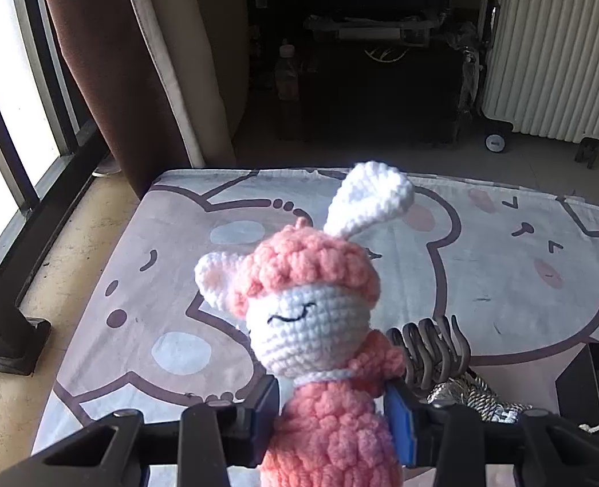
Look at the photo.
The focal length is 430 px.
From the camera, how far is the spot at (222, 326)? [cm] Round it. Spell it out.
Answer:
forty-one centimetres
From the camera, how far is the nubby crocheted bunny seen at (322, 343)? [cm] Round it. Spell it out.
Answer:
thirteen centimetres
From the camera, how far is the spot at (578, 160)? [cm] Round it. Spell it out.
Answer:
ninety-two centimetres
